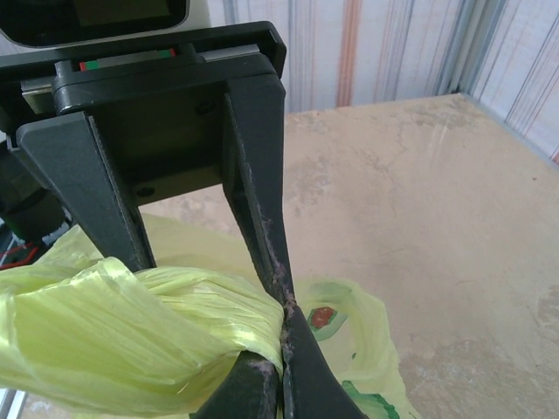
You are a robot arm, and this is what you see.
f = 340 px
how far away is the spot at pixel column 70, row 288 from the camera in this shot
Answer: 7.3 cm
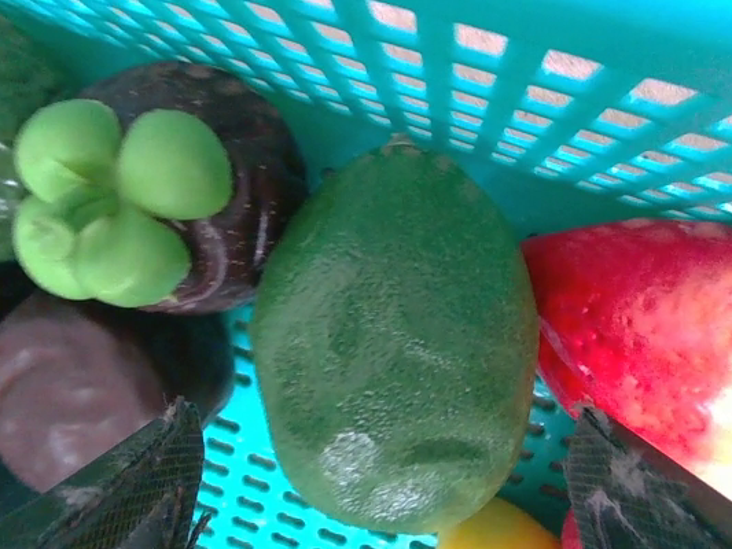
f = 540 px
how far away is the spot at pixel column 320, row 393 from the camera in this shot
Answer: 10.0 cm
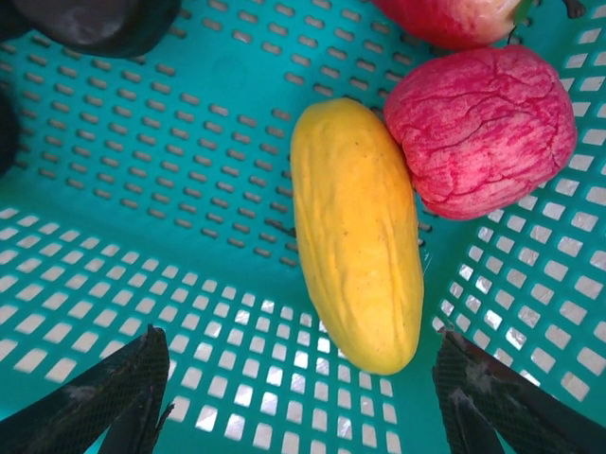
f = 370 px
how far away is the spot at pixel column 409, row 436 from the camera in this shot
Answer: 15.4 cm
